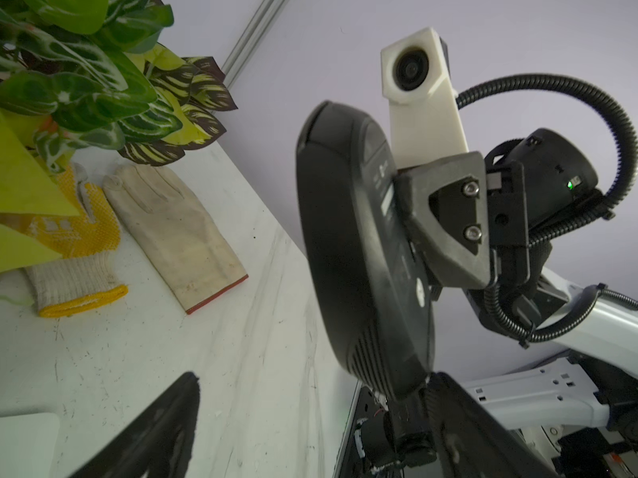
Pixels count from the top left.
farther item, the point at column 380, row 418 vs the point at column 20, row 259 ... the point at column 380, row 418
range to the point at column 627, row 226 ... 53 centimeters
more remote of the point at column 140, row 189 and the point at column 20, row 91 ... the point at column 140, row 189
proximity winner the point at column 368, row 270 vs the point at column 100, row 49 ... the point at column 368, row 270
